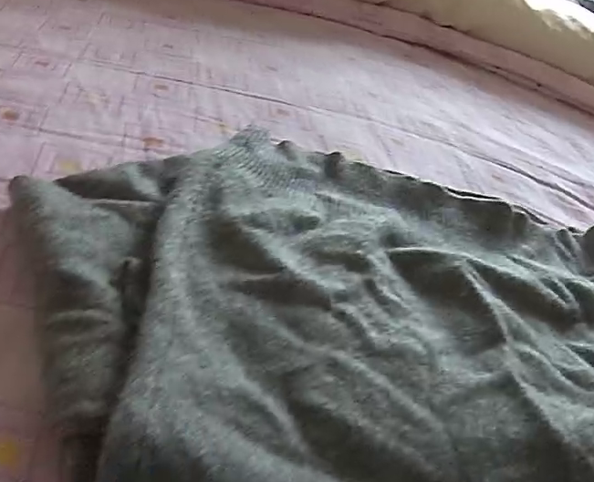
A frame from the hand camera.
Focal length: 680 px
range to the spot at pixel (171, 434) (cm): 18
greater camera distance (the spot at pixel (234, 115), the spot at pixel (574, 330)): spot at pixel (234, 115)
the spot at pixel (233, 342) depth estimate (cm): 24
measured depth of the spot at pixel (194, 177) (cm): 30
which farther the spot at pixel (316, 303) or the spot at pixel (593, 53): spot at pixel (593, 53)
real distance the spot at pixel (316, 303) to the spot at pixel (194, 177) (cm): 8
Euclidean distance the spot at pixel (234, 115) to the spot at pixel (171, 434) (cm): 28
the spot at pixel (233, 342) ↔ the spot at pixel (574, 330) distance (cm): 18
